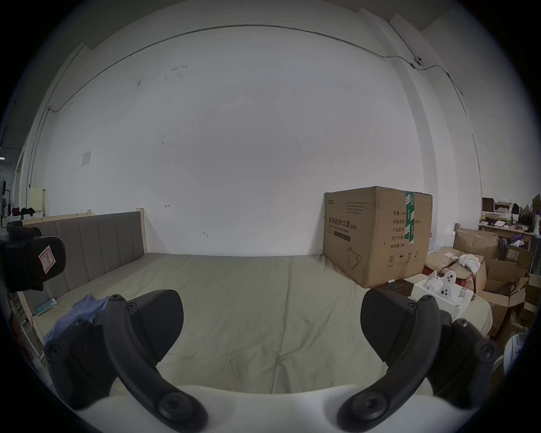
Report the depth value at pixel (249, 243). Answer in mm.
1191 millimetres
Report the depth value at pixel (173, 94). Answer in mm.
1019 millimetres
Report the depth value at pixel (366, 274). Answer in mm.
658 millimetres
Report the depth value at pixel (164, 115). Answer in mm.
1032 millimetres
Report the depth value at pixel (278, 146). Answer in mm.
1153 millimetres
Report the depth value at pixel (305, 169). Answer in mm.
1186 millimetres
